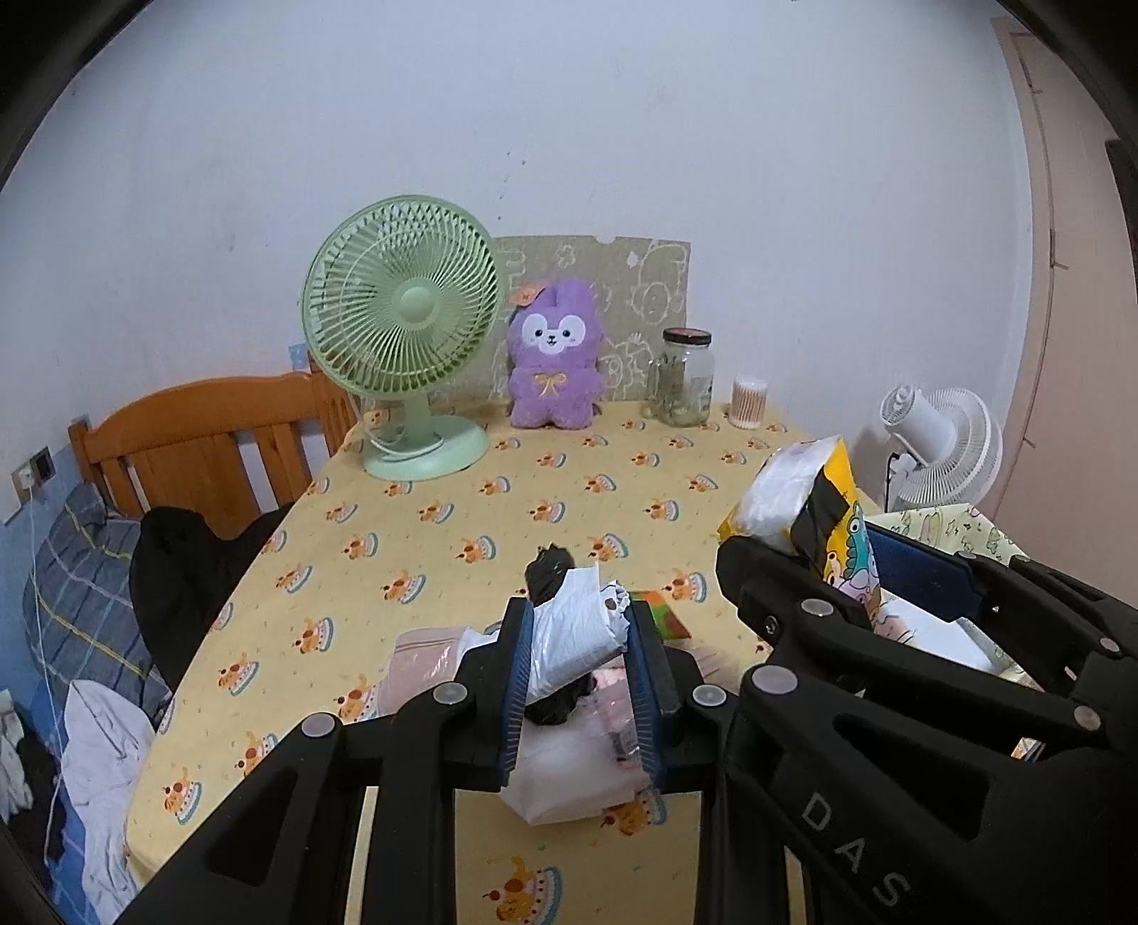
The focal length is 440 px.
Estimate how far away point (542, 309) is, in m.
0.60
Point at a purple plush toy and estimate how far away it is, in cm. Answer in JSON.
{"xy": [555, 335], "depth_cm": 58.8}
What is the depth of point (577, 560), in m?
0.38
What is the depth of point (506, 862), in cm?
16.4
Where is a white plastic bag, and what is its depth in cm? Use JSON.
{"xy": [578, 634], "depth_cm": 11.0}
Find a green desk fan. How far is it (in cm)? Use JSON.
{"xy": [405, 290], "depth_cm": 35.7}
